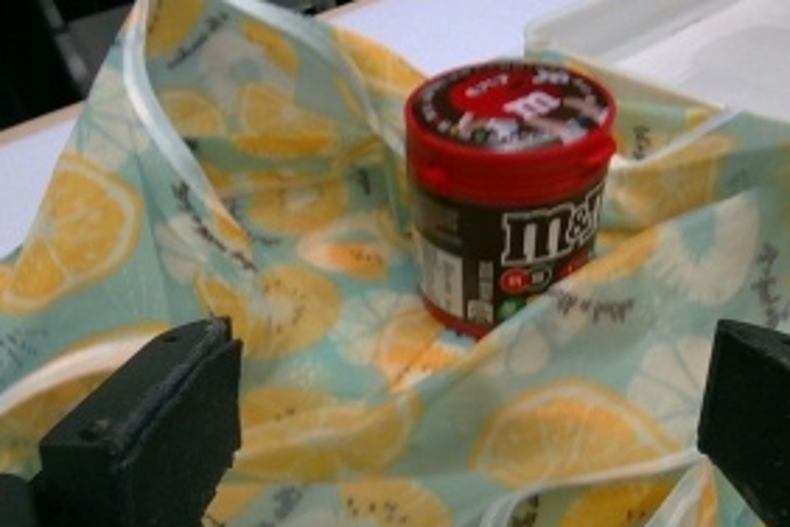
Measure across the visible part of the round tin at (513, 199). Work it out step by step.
Real size ≈ 5.6 cm
Opposite edges: (416, 199), (600, 199)
Size in pixels = 600 - 416 = 184 px
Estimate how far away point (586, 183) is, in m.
0.176
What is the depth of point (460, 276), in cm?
19.7
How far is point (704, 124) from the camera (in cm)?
23.3
